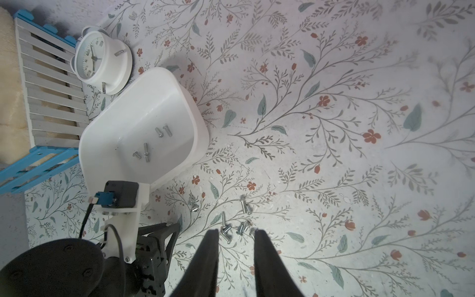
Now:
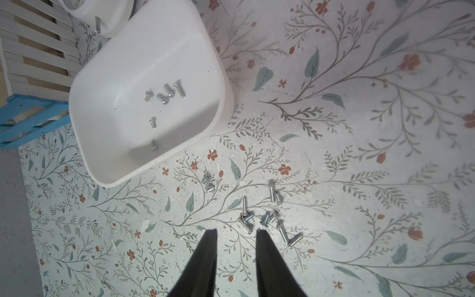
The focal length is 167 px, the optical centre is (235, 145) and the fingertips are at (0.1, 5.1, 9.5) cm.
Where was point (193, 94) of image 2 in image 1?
[178, 133]
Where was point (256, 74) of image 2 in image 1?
[224, 115]
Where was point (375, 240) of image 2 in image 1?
[323, 235]
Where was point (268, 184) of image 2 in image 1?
[240, 199]
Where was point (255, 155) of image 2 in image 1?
[228, 176]
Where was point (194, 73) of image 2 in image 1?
[178, 117]
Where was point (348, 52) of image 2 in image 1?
[284, 96]
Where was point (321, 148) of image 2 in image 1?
[275, 166]
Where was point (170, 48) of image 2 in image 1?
[159, 100]
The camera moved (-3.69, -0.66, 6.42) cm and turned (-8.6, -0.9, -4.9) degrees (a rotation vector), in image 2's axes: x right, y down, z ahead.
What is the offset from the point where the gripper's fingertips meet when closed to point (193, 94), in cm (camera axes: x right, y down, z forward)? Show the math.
Same point in image 1: (178, 133)
Lens distortion: small
Corrected for the turn = (178, 133) rotated by (8.6, 0.9, 4.9) degrees = (182, 103)
Disparity in x = 182 - 193 = -11 px
Pixels from centre = 182 - 235 = -53 px
Depth = (focal length * move right - pixels from centre * move ahead) / disparity = (167 * (-3.69) - (-53) * 6.42) / (-11) = (-616.23 - (-340.26)) / (-11) = -275.97 / (-11) = 25.1 cm
Right of the camera: about -6.3 cm
Down from the camera: about -7.1 cm
Offset = (right, down, depth) - fingertips = (-6.3, -7.1, 25.1) - (0.1, 5.1, 9.5) = (-6.4, -12.2, 15.6) cm
If I closed now, would that point be between the fingertips? no
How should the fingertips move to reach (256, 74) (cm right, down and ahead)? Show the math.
Same point in image 1: (224, 115)
Lens distortion: small
Corrected for the turn = (224, 115) rotated by (8.6, 0.9, 4.9) degrees = (230, 88)
Disparity in x = 230 - 256 = -26 px
Pixels from centre = 230 - 235 = -5 px
Depth = (focal length * move right - pixels from centre * move ahead) / disparity = (167 * (-3.69) - (-5) * 6.42) / (-26) = (-616.23 - (-32.1)) / (-26) = -584.13 / (-26) = 22.5 cm
Right of the camera: about 2.8 cm
Down from the camera: about -8.9 cm
Offset = (right, down, depth) - fingertips = (2.8, -8.9, 22.5) - (0.1, 5.1, 9.5) = (2.7, -14.0, 13.0) cm
If I closed now, would that point be between the fingertips? no
